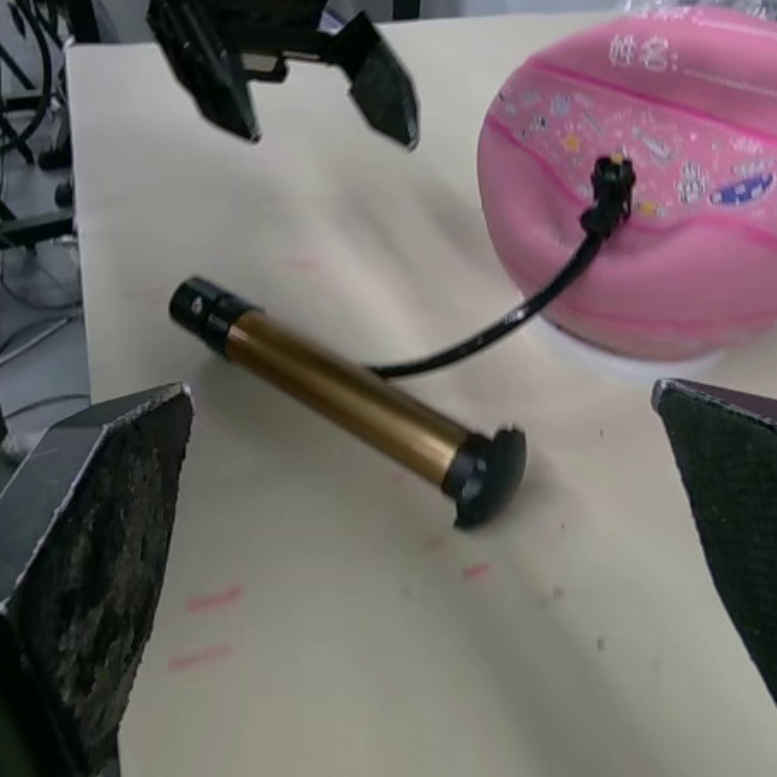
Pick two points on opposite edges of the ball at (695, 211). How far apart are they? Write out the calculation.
Real size: about 16.1 cm
Edges: (618, 17), (746, 338)
Apparent size = sqrt((746 - 618)^2 + (338 - 17)^2) = 346 px
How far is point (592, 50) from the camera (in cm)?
31.8
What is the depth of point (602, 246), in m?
0.287
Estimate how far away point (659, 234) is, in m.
0.274
